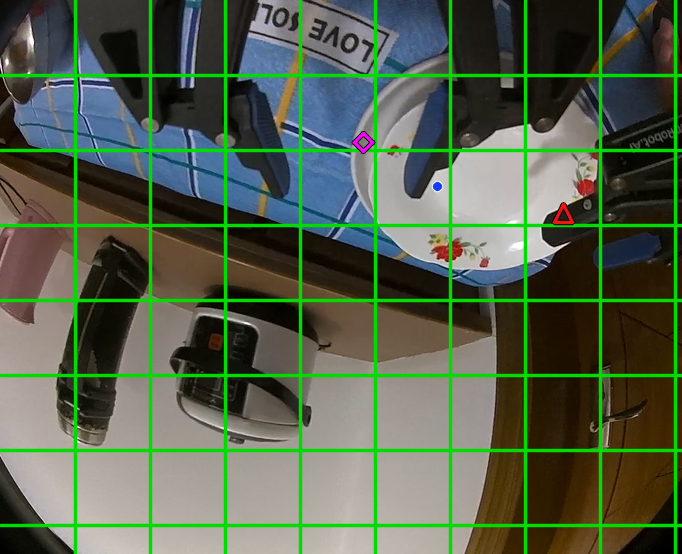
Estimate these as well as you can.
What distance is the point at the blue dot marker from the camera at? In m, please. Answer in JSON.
{"value_m": 0.19}
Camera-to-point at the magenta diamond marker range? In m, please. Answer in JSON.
{"value_m": 0.17}
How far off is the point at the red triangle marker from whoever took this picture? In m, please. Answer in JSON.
{"value_m": 0.10}
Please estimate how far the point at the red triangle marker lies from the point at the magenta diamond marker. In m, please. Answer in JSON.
{"value_m": 0.14}
